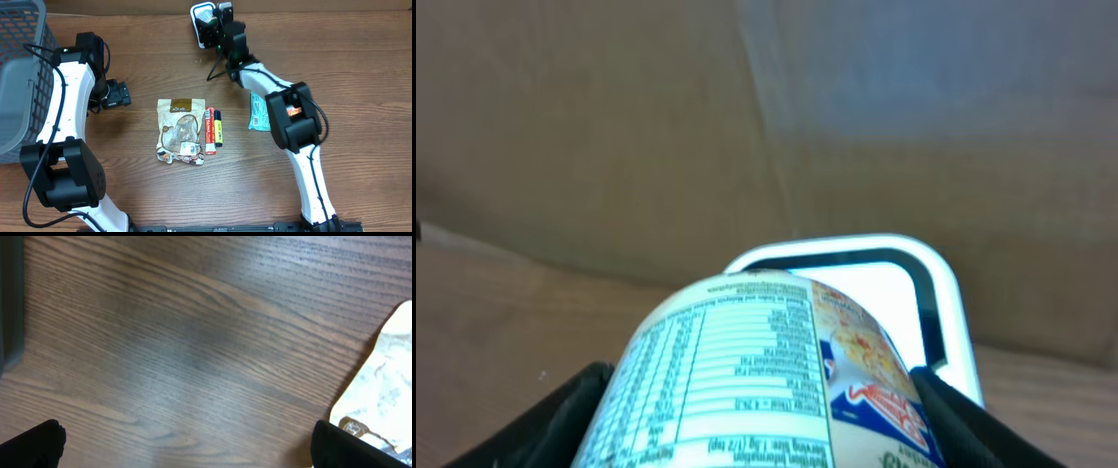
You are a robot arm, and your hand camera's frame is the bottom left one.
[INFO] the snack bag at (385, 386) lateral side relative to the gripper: Right.
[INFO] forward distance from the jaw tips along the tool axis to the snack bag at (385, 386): 8.1cm.
